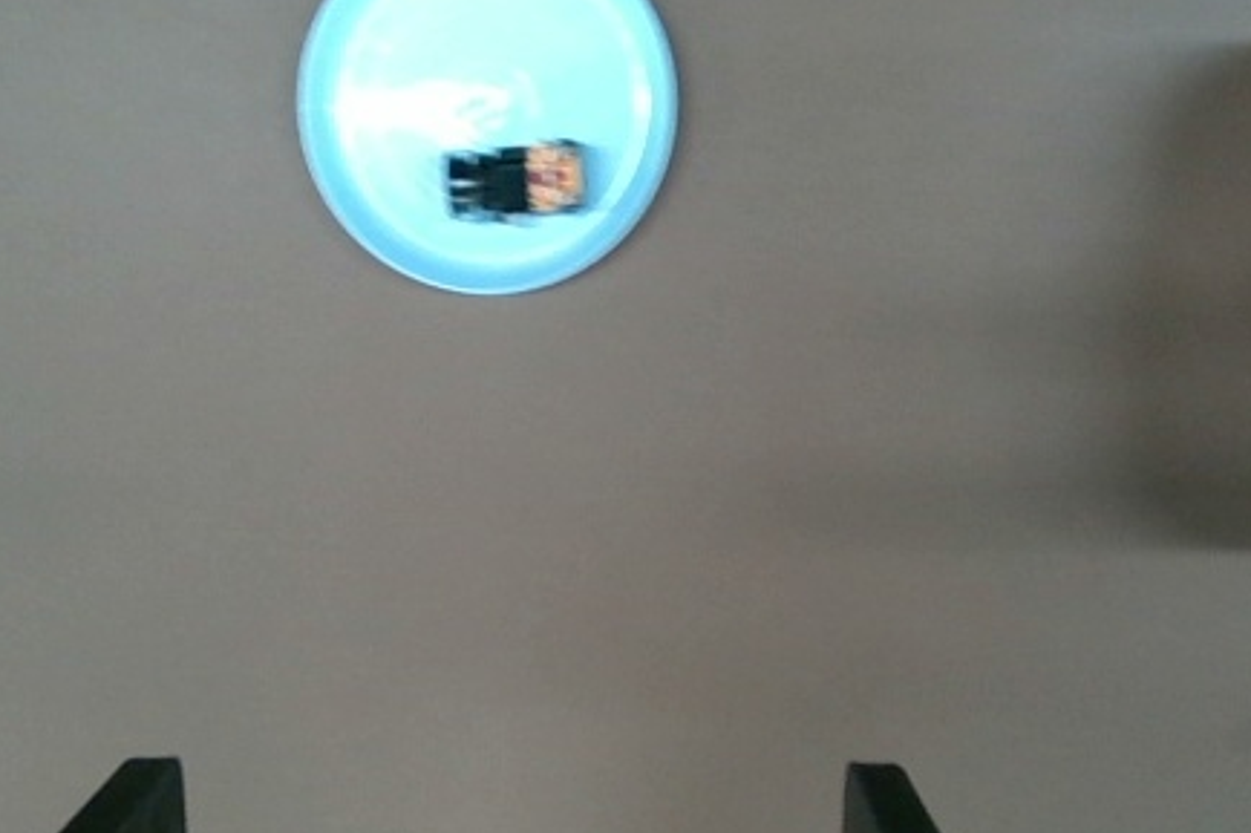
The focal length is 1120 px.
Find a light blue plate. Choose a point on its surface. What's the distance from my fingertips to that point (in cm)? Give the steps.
Where the fingertips would meet: at (515, 824), depth ≈ 16.4 cm
Light blue plate: at (482, 30), depth ≈ 55.6 cm
Forward = object depth - fingertip depth = 55.6 - 16.4 = 39.2 cm
Right of the fingertips ≈ -4.1 cm
Down from the fingertips ≈ -24.7 cm
Straight-line distance = √(forward² + right² + down²) = √(39.2² + (-4.1)² + (-24.7)²) = 46.5 cm
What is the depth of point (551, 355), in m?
0.591
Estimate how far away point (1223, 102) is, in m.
0.546
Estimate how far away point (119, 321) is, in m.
0.601
